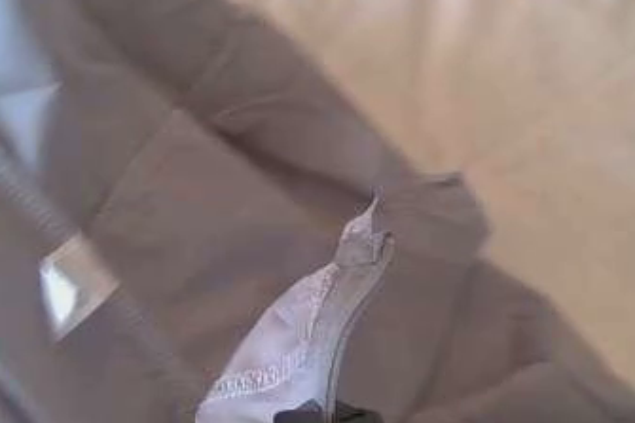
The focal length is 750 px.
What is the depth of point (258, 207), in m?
0.342
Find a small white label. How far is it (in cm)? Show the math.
Pixel: (72, 291)
Edges: (48, 258), (90, 314)
Size in pixels = sqrt((90 - 48)^2 + (314 - 258)^2) = 70 px
True size ≈ 2.6 cm
Distance = focal length * true size / size in pixels = 750 * 2.6 / 70 = 27.9 cm
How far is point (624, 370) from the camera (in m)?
0.381
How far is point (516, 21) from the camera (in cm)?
55.6
